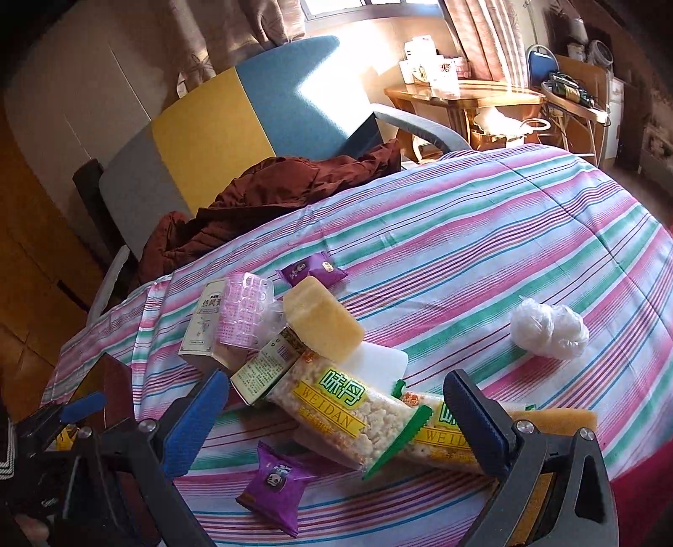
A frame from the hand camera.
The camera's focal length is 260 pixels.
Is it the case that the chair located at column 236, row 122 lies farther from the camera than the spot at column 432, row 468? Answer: Yep
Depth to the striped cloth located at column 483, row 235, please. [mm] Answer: 257
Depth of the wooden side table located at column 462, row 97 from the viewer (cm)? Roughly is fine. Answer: 56
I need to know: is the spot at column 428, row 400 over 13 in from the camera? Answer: Nope
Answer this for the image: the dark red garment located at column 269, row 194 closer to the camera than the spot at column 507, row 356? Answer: Nope
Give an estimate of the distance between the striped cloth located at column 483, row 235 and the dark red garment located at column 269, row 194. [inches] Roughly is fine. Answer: 16
